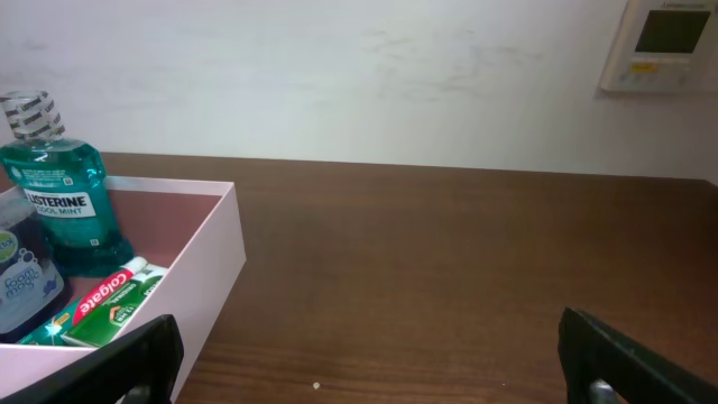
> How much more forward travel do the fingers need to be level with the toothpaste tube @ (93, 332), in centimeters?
12.9
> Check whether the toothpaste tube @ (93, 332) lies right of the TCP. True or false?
False.
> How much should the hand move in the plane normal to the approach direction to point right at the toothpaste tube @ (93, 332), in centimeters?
19.5 to the left, 12.9 down
